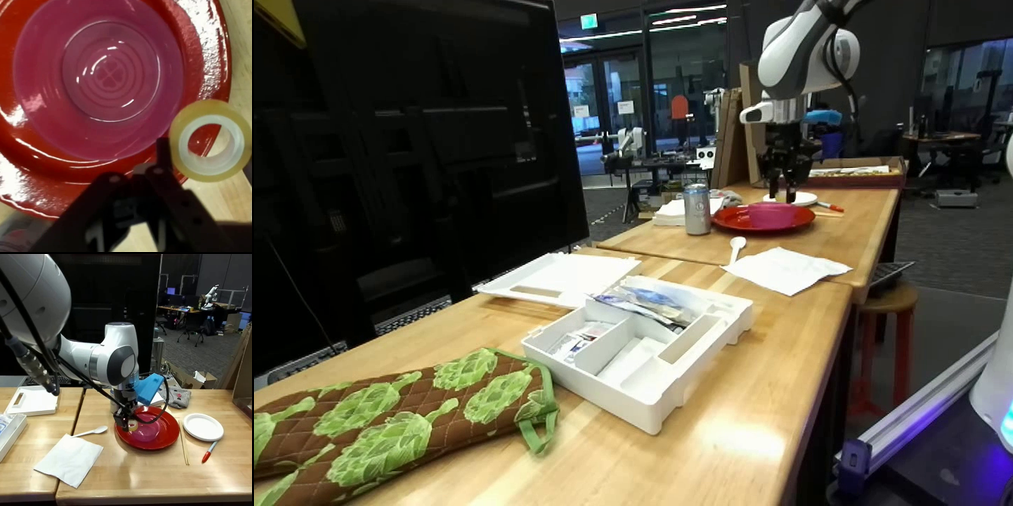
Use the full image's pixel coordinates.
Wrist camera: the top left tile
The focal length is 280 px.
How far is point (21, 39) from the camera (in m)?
0.236
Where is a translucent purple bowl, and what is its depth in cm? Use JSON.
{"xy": [110, 76], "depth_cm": 23.6}
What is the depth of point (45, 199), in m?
0.252
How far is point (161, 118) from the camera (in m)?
0.235
